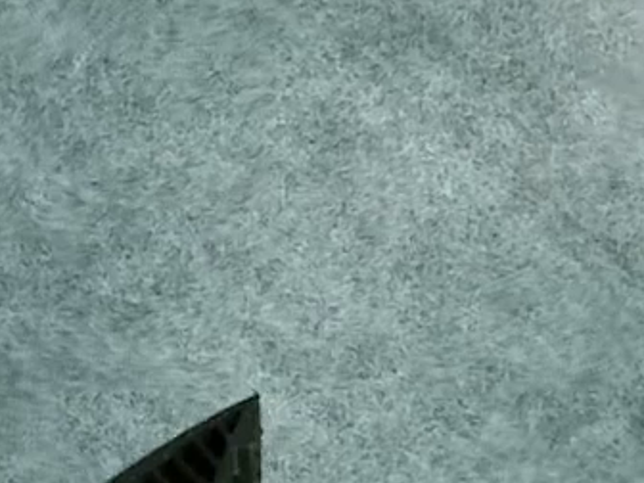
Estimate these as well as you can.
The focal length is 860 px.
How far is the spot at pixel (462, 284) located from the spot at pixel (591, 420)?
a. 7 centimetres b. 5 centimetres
b

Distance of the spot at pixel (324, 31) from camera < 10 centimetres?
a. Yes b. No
b

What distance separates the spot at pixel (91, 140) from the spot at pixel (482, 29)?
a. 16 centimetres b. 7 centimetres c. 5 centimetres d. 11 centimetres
d

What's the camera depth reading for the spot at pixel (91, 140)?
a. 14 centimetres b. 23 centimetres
b

